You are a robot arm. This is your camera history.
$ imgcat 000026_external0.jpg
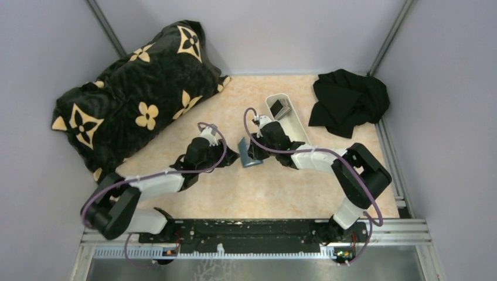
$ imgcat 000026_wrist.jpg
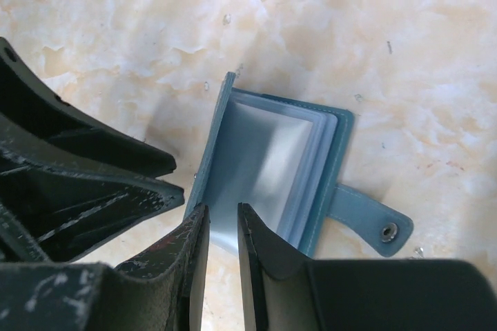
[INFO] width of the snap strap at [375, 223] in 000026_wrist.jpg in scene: 0.9 in
